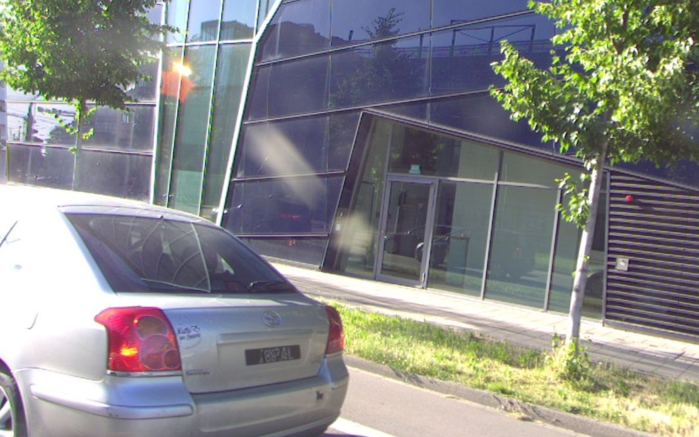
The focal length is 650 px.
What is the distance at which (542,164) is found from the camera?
45.5 feet

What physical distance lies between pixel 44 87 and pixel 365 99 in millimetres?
6091

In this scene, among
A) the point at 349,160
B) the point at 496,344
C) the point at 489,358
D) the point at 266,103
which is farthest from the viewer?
the point at 266,103

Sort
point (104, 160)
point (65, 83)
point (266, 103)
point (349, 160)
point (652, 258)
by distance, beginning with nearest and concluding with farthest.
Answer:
1. point (652, 258)
2. point (65, 83)
3. point (349, 160)
4. point (266, 103)
5. point (104, 160)

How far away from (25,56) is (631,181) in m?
10.6

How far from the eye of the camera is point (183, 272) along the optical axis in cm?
371

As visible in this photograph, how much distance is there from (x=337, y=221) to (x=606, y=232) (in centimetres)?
615

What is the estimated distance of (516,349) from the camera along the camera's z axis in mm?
8268

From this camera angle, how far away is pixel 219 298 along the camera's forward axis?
339cm

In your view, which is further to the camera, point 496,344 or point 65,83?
point 65,83

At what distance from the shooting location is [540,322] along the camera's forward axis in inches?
422

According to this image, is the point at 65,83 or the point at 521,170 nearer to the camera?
the point at 65,83

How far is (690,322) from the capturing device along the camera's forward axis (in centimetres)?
985

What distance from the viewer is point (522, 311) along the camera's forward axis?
11724 mm

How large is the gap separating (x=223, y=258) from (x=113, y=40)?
979 centimetres

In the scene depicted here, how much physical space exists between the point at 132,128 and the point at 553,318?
1349cm

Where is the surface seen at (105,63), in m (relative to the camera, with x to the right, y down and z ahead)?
(-4.19, -2.58, 11.95)

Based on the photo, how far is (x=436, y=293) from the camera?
13.1 meters

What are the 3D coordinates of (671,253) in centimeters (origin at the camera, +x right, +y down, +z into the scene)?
(532, 56, 1016)

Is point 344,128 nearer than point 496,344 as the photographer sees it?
No

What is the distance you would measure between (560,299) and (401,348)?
9.20 m

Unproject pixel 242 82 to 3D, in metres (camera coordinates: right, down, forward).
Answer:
(-2.63, -3.29, 16.90)

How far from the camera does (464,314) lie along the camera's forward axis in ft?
35.2
